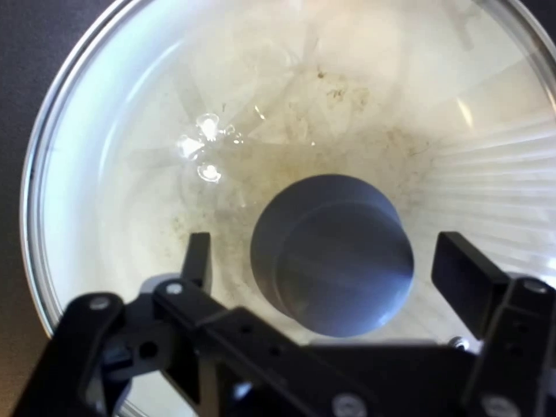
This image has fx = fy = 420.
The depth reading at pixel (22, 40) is 23.3 centimetres.
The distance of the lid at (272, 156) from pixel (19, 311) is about 19.2 centimetres.
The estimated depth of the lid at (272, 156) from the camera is 26.3 centimetres.
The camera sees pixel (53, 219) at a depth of 19.6 centimetres.
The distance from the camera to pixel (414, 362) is 9.4 centimetres.
